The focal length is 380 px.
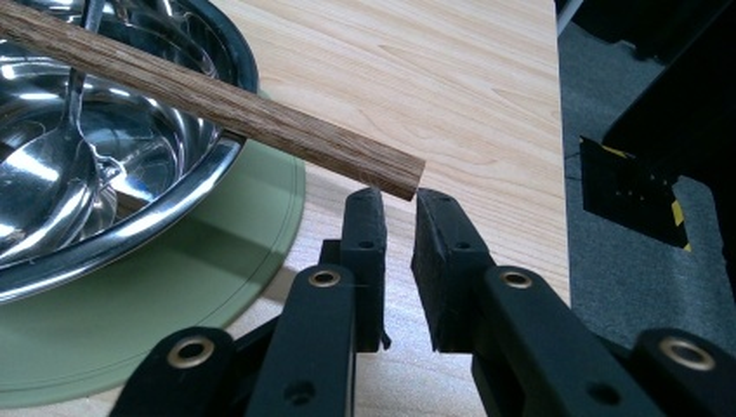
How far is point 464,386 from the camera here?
136mm

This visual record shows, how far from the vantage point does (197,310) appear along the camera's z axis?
4.97 inches

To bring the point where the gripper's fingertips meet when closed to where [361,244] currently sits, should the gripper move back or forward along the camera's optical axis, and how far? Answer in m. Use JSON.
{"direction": "back", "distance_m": 0.034}

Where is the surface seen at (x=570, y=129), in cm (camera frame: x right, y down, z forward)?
(70.6, -27.4, 130.6)

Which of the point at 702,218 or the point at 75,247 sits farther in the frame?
the point at 702,218

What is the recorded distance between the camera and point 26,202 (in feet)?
0.393

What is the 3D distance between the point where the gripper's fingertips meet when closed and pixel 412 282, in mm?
48

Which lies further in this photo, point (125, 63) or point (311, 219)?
point (311, 219)

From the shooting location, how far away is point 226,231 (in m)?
0.143

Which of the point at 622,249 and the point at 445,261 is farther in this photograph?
the point at 622,249

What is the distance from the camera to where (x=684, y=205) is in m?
1.226

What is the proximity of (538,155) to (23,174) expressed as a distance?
23.0 centimetres

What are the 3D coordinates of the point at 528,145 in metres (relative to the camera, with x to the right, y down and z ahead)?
(0.092, -0.036, 0.216)

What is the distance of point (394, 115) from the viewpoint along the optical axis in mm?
205

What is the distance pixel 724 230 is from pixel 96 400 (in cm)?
165.0

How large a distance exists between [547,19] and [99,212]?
1.106 ft

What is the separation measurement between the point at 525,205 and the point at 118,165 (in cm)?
18.1

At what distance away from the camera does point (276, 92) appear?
0.195 m

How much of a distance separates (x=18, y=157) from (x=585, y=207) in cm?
124.7

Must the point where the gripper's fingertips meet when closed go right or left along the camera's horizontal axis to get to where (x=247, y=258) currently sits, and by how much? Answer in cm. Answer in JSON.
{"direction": "left", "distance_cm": 5.3}

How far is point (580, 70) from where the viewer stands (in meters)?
1.540

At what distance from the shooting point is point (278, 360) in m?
0.053

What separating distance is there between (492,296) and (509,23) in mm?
286

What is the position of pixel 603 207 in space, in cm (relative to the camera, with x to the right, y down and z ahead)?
(70.2, -0.2, 111.7)

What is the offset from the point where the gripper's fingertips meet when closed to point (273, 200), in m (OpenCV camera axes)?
(-0.047, -0.010, 0.042)

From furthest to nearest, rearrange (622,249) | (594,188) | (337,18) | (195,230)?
(594,188) > (622,249) > (337,18) > (195,230)

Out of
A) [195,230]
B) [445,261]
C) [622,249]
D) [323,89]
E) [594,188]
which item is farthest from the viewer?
[594,188]
